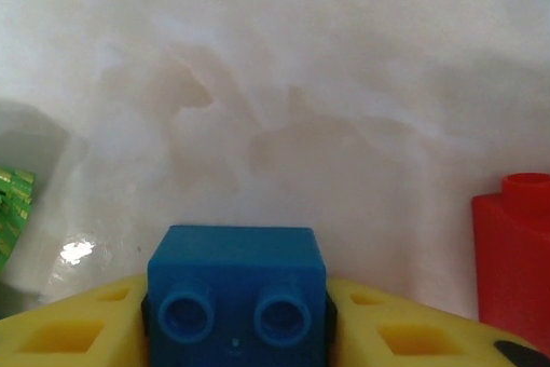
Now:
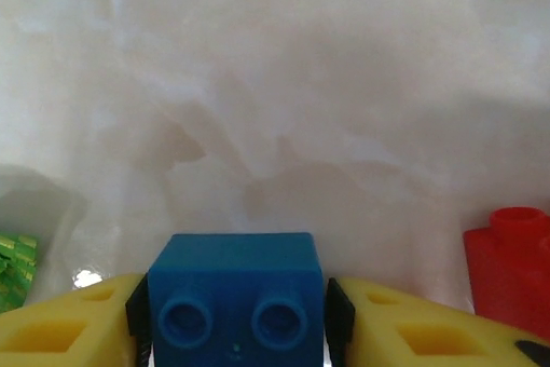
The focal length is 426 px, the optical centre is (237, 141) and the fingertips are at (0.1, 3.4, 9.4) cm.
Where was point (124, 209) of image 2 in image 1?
[125, 153]
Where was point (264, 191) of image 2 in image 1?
[271, 143]
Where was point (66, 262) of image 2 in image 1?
[62, 205]
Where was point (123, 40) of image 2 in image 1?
out of view
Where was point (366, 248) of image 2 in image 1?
[370, 208]
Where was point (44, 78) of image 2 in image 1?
[50, 11]
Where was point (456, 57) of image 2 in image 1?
[480, 14]
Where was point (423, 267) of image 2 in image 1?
[427, 229]
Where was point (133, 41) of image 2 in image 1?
out of view
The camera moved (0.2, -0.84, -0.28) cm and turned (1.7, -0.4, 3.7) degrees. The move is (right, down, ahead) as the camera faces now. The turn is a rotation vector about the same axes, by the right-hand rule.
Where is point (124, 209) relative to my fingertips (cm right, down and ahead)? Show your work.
In image 1: (125, 153)
Lens distortion: small
With the camera's turn undone = (125, 153) rotated by (-1.7, 0.4, -3.7) degrees = (129, 173)
Disparity in y = 173 − 209 = -36 px
Pixels from centre = 173 − 141 = 32 px
Depth = (focal length × move down − pixels from centre × move ahead) ÷ disparity = (426 × (-0.84) − 32 × (-0.28)) ÷ (-36) = (-357.84 − (-8.96)) ÷ (-36) = -348.88 ÷ (-36) = 9.7 cm
Right of the camera = (x − centre x) × depth ÷ focal length = (124 − 237) × 9.7 ÷ 426 = -2.6 cm
Down from the camera = (y − centre y) × depth ÷ focal length = (209 − 141) × 9.7 ÷ 426 = 1.5 cm
Offset = (right, down, depth) − fingertips = (-2.6, 1.5, 9.7) − (0.1, 3.4, 9.4) = (-2.7, -1.9, 0.3) cm
Between the fingers? maybe
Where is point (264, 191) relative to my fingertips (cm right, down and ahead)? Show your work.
In image 1: (271, 143)
Lens distortion: small
With the camera's turn undone = (271, 143) rotated by (-1.7, 0.4, -3.7) degrees = (274, 153)
Disparity in y = 153 − 191 = -38 px
Pixels from centre = 153 − 141 = 12 px
Depth = (focal length × move down − pixels from centre × move ahead) ÷ disparity = (426 × (-0.84) − 12 × (-0.28)) ÷ (-38) = (-357.84 − (-3.36)) ÷ (-38) = -354.48 ÷ (-38) = 9.3 cm
Right of the camera = (x − centre x) × depth ÷ focal length = (264 − 237) × 9.3 ÷ 426 = 0.6 cm
Down from the camera = (y − centre y) × depth ÷ focal length = (191 − 141) × 9.3 ÷ 426 = 1.1 cm
Offset = (right, down, depth) − fingertips = (0.6, 1.1, 9.3) − (0.1, 3.4, 9.4) = (0.5, -2.3, -0.1) cm
Between the fingers? no
